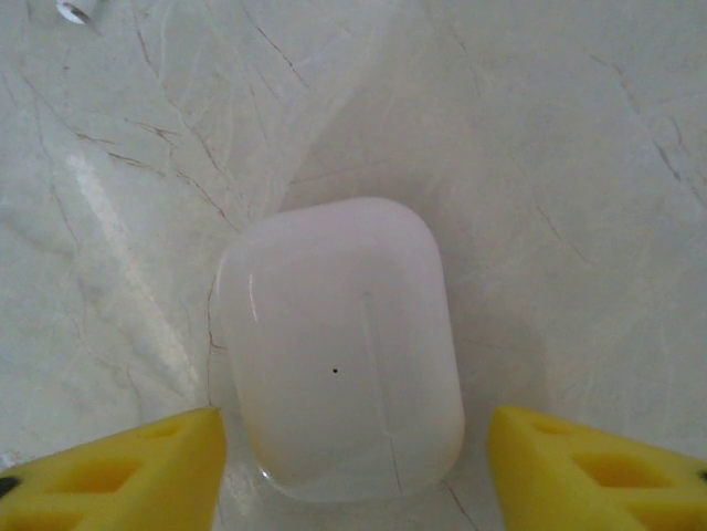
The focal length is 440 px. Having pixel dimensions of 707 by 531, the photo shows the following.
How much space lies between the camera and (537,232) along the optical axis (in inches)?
3.71

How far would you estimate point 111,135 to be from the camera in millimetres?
97

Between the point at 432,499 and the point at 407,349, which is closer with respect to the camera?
the point at 407,349

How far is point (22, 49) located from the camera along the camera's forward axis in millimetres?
96

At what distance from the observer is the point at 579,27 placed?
8.9cm

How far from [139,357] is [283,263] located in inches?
1.94

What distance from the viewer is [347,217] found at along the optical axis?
81mm

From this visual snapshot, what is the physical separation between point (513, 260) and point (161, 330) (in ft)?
0.269

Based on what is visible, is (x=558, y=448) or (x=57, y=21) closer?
(x=558, y=448)

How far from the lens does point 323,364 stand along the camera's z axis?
8.1cm

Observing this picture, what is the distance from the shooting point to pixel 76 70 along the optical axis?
9.6 centimetres

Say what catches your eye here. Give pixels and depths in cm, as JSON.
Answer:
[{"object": "closed white charging case", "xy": [337, 349], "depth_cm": 8.0}]

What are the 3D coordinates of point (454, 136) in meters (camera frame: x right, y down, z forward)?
(0.023, -0.028, 0.093)

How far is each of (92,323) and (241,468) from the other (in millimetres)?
50

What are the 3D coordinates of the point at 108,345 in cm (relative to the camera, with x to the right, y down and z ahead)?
(-5.7, 1.9, 10.3)

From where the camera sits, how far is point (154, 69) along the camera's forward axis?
9.5 centimetres

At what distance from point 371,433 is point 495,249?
0.047 meters
